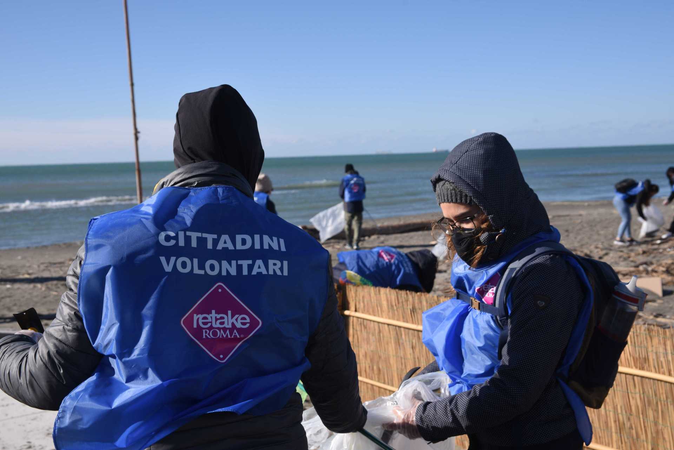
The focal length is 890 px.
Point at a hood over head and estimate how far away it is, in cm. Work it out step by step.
Pixel: (495, 191)
Opposite edges: (464, 141), (525, 238)
Span in pixels = √((525 − 464)² + (238 − 141)²) = 115 px
Real span ≈ 25.9 cm
Depth = focal length × real span / span in pixels = 890 × 25.9 / 115 = 200.4 cm
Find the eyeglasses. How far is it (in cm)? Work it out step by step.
Pixel: (457, 225)
Opposite edges: (435, 224), (478, 228)
Span in pixels = √((478 − 435)² + (228 − 224)²) = 43 px
Real span ≈ 10.2 cm
Depth = focal length × real span / span in pixels = 890 × 10.2 / 43 = 211.1 cm
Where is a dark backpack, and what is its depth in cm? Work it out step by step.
Pixel: (594, 341)
Opposite edges: (519, 253), (613, 381)
Span in pixels = √((613 − 519)² + (381 − 253)²) = 159 px
Real span ≈ 35.3 cm
Depth = focal length × real span / span in pixels = 890 × 35.3 / 159 = 197.6 cm
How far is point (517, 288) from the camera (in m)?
1.909
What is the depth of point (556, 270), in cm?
190.1
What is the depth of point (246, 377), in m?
1.660
